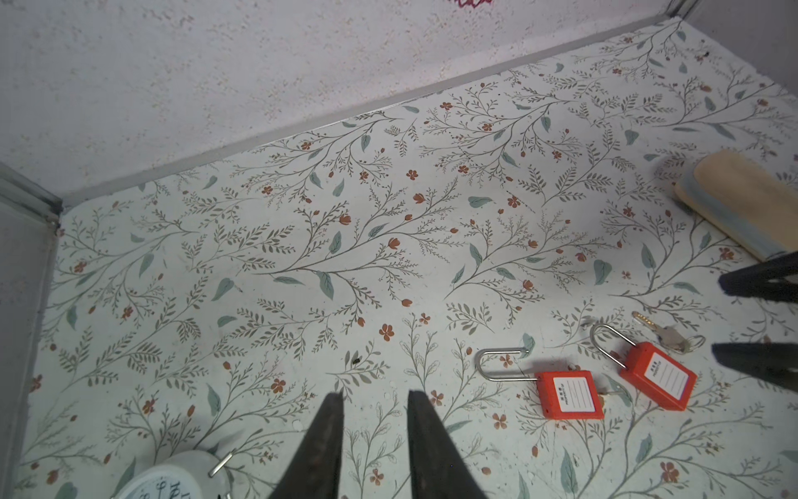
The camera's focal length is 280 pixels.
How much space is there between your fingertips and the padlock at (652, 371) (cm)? Estimated at 32.4 centimetres.
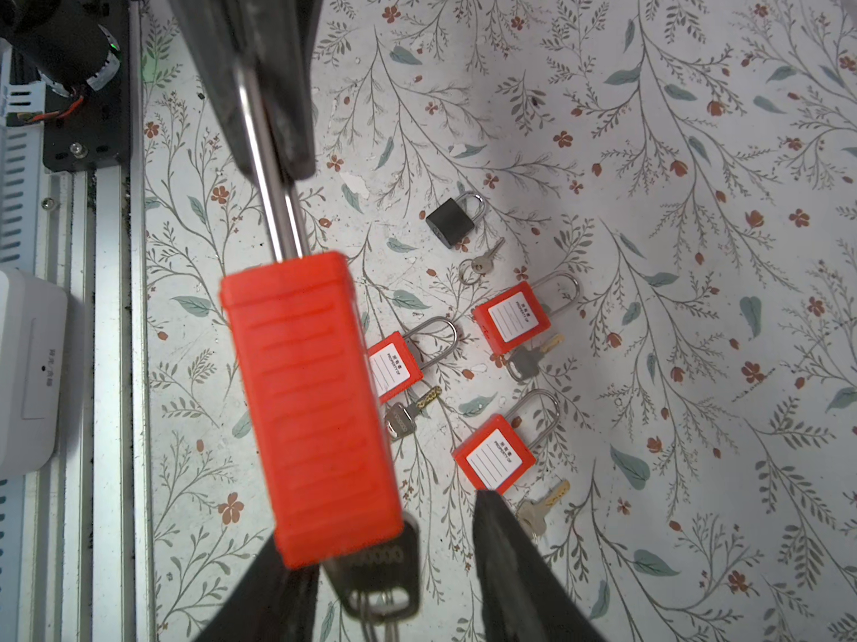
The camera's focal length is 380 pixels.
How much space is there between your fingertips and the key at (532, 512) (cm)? Estimated at 22.4 centimetres.
